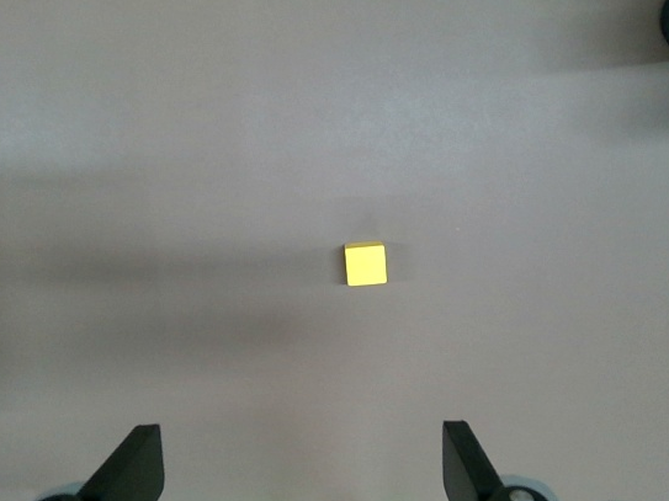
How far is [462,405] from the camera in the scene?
681 mm

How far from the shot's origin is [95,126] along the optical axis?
2.058ft

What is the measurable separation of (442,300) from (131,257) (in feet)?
1.422

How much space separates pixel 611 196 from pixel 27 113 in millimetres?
780

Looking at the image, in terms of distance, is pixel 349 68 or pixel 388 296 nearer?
pixel 349 68

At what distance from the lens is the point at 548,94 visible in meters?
0.611

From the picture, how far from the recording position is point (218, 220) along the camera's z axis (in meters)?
0.645

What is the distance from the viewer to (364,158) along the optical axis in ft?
2.061

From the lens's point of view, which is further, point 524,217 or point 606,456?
point 606,456

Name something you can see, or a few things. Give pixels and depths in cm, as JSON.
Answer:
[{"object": "yellow block", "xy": [366, 265], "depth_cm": 60.2}]

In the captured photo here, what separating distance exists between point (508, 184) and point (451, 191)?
75 millimetres

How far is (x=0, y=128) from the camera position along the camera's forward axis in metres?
0.630

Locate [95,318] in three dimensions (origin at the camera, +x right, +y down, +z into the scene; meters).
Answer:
(-0.338, 0.096, 0.670)

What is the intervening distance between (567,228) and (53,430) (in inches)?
31.16

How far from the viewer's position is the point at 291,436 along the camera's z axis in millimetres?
694

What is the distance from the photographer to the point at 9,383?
68.8cm

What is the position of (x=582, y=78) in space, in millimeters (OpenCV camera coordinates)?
(316, -220, 607)

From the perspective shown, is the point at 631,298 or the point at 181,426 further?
the point at 181,426
